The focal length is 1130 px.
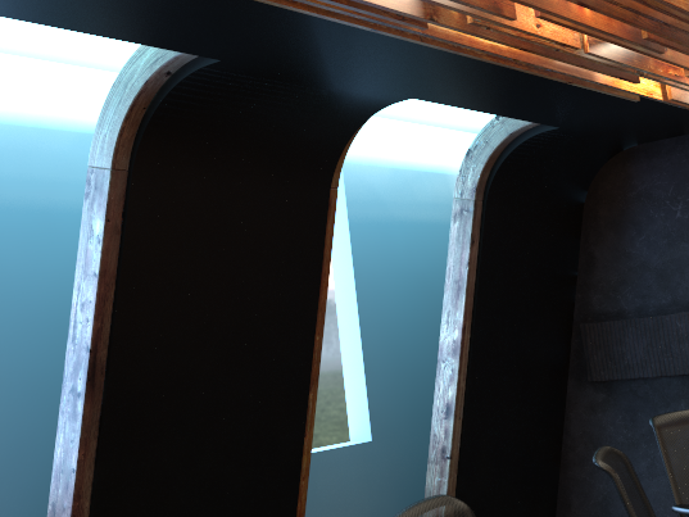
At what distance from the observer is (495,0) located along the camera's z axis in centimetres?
432

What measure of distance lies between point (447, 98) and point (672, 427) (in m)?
2.09

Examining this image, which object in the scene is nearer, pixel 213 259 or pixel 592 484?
pixel 213 259

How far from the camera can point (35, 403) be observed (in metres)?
6.25

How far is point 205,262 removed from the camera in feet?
19.3

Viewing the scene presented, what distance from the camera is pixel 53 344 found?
639cm

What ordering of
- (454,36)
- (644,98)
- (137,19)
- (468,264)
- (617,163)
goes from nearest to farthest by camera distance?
(137,19) → (454,36) → (644,98) → (468,264) → (617,163)

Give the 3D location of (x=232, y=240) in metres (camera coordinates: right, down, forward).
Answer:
(-0.59, -0.10, 6.00)

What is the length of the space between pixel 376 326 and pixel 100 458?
3632mm

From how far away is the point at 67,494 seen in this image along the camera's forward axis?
5458 millimetres

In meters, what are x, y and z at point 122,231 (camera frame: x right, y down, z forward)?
(-1.07, -0.13, 5.41)

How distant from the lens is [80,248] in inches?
214

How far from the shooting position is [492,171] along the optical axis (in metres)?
7.96

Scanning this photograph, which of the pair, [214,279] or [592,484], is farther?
[592,484]

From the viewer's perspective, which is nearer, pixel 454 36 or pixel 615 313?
pixel 454 36

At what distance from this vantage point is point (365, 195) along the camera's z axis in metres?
8.94

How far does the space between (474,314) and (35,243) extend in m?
3.19

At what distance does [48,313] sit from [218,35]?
7.99 ft

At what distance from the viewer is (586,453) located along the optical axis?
924cm

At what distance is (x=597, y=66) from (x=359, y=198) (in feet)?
11.8

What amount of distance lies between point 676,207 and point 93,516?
5.20 m

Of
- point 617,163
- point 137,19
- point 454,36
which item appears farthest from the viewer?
point 617,163

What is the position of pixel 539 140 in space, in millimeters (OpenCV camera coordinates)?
(1369, -830, 7926)
